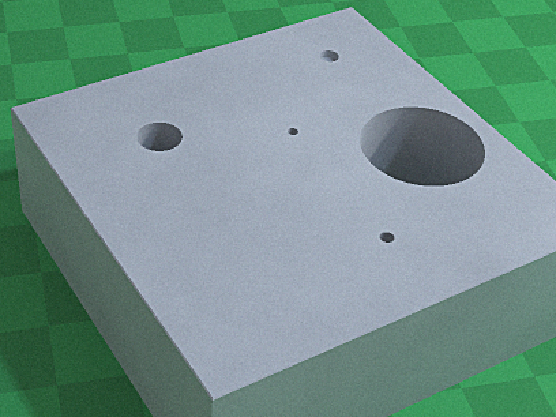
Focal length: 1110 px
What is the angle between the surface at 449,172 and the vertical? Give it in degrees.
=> 0
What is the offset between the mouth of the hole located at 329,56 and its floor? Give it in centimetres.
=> 0.3
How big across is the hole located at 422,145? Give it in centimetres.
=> 5.1
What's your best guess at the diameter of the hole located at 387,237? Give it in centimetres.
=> 0.6
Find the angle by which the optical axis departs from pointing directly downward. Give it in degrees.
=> 48
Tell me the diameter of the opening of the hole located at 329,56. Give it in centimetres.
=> 0.9
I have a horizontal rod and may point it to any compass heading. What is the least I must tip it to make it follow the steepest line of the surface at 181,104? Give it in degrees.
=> 0
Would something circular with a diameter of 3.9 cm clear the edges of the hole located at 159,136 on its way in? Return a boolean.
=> False
